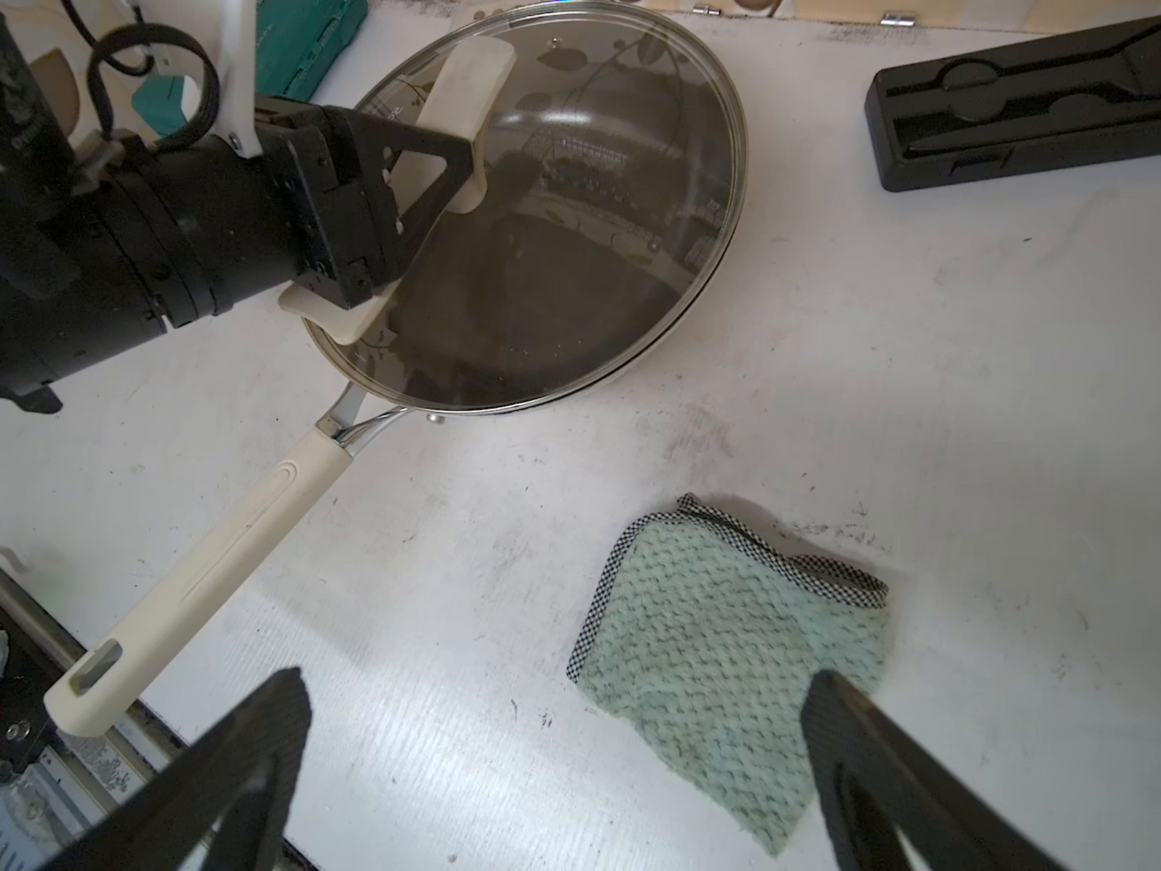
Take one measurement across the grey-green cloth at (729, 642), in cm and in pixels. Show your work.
Physical size: about 12.8 cm
Edges: (663, 761), (781, 552)
Size in the image = sqrt((781 - 663)^2 + (761 - 552)^2) = 240 px
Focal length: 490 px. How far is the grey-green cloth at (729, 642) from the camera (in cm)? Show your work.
Distance from the camera = focal length * physical size / size in the image = 490 * 12.8 / 240 = 26.1 cm
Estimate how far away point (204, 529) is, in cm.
40.1
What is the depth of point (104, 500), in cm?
43.6
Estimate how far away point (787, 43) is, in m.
0.412
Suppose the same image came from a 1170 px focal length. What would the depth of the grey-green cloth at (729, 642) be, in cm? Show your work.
Distance from the camera = focal length * physical size / size in the image = 1170 * 12.8 / 240 = 62.4 cm
